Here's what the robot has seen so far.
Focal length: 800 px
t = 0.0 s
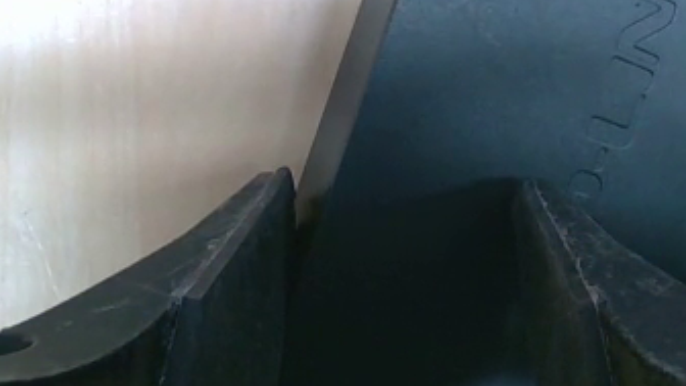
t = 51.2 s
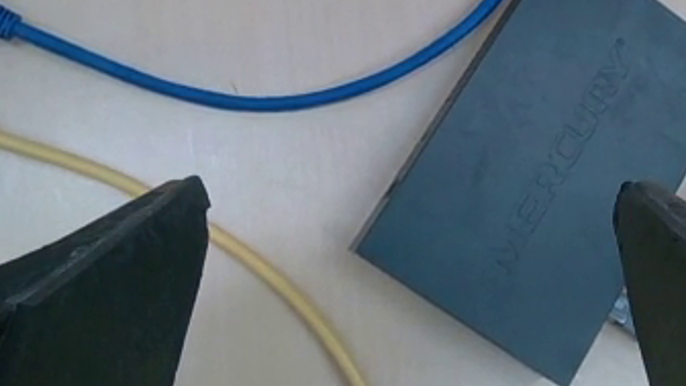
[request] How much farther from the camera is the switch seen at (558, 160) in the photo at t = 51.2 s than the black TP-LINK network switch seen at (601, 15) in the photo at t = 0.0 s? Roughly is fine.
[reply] 7 inches
